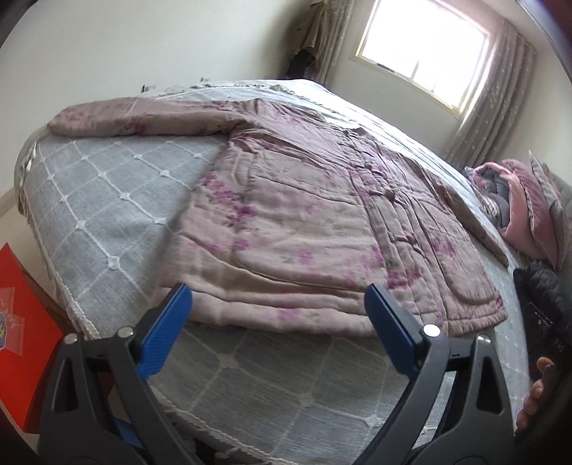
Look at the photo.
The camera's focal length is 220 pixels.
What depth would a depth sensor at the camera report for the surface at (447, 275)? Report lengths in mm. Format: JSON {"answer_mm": 246}
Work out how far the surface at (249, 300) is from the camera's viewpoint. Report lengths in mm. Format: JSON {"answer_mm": 171}
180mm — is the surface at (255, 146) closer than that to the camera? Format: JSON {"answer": false}
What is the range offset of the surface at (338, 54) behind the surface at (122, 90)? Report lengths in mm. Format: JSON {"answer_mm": 1067}
